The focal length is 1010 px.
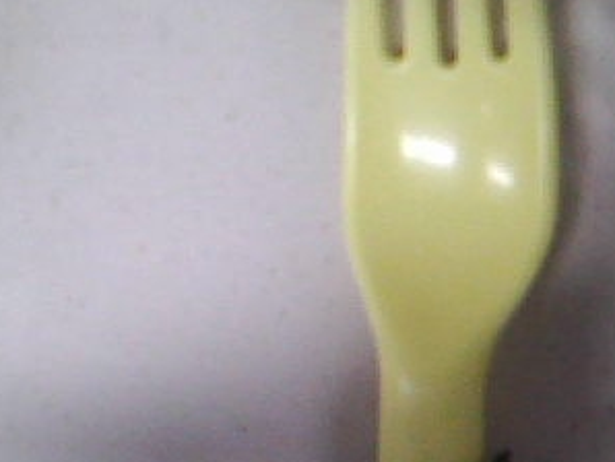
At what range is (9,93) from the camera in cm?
12.8

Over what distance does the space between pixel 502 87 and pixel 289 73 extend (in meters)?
0.027

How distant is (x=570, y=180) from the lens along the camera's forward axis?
0.118m

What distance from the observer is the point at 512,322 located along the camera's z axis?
0.390 feet

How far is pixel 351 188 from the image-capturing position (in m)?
0.115

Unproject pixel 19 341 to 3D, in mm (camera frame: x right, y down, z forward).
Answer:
(-36, 14, 132)

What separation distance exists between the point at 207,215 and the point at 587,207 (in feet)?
0.151

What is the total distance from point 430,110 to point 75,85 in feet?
0.144

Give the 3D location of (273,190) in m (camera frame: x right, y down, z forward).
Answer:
(-0.004, -0.005, 0.126)

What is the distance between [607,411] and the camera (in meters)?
0.118

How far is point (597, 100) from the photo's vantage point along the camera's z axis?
0.383 ft

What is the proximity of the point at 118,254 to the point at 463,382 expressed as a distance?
0.046 metres

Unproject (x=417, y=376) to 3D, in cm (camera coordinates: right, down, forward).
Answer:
(1.2, 1.6, 11.1)

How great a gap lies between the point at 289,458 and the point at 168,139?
43 millimetres

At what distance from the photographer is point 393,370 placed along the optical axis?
11.3 cm

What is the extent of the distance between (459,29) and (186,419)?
0.059 m

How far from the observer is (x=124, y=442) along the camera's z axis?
0.132 meters

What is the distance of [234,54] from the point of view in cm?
12.5
